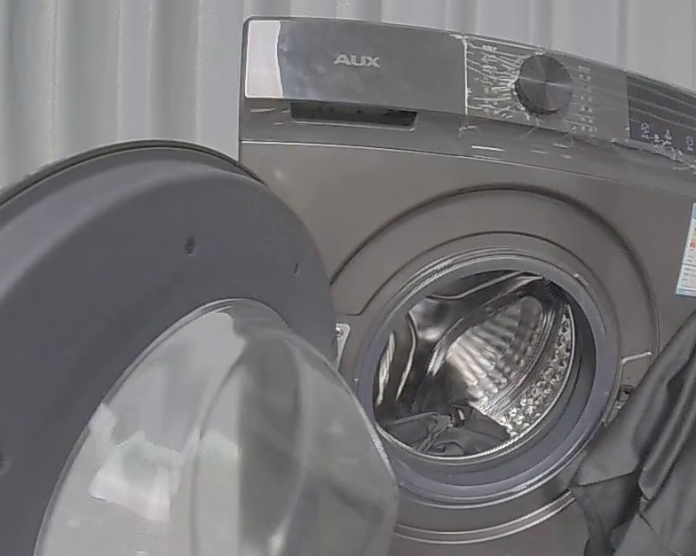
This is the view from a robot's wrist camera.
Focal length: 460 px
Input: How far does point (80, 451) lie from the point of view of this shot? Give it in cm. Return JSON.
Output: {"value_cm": 15.6}
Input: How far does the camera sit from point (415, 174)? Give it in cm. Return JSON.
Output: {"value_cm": 46.4}
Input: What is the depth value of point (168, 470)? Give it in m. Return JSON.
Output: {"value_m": 0.178}
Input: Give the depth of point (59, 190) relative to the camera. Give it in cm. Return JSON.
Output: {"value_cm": 16.0}
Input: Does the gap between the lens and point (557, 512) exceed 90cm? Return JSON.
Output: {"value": false}
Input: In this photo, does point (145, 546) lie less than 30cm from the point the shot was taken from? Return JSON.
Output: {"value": true}
